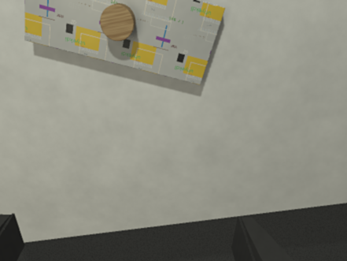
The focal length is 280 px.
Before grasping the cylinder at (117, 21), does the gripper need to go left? Yes
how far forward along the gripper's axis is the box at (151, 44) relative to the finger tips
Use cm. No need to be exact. Approx. 32 cm
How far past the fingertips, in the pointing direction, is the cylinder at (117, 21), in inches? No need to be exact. Approx. 11 in
